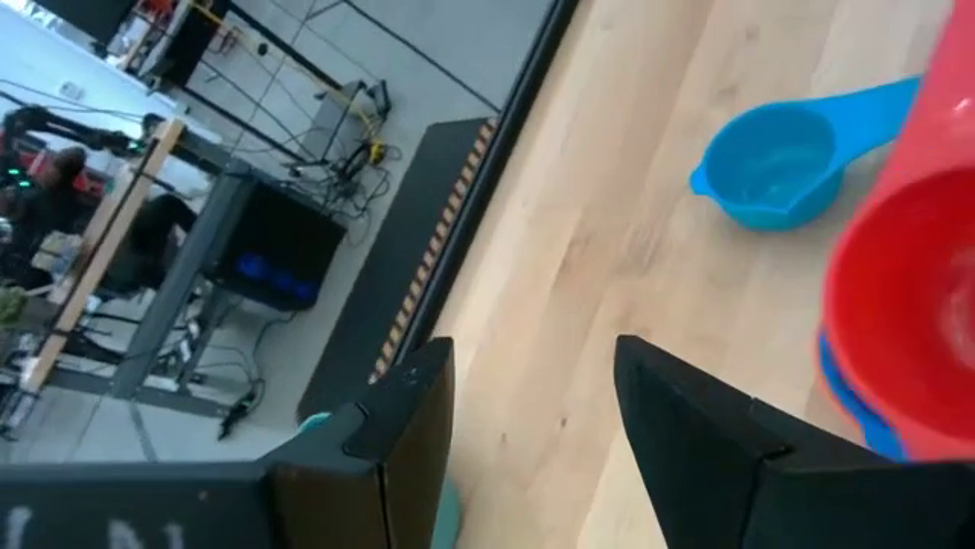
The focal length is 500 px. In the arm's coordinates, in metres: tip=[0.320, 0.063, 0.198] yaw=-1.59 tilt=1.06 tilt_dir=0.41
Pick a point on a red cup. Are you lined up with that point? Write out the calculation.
Red cup: pixel (911, 305)
Spot straight below the gripper: (756, 493)
Offset right in the image ≈ 0.081 m
Offset up in the image ≈ 0.039 m
Image right, in the arm's axes = (cos(yaw), sin(yaw)) = (cos(-1.59), sin(-1.59)) = (-0.019, -1.000)
Image up, in the arm's axes = (-sin(yaw), cos(yaw)) = (1.000, -0.019)
Move = offset right × image right + offset up × image up = 0.081 × (-0.019, -1.000) + 0.039 × (1.000, -0.019) = (0.037, -0.082) m
Goal = tip + move = (0.320, 0.063) + (0.037, -0.082) = (0.357, -0.019) m
Distance to move = √(0.037² + (-0.082)²) = 0.090 m
Lined up (within 0.02 m)? 0.090 ≥ 0.02, so no
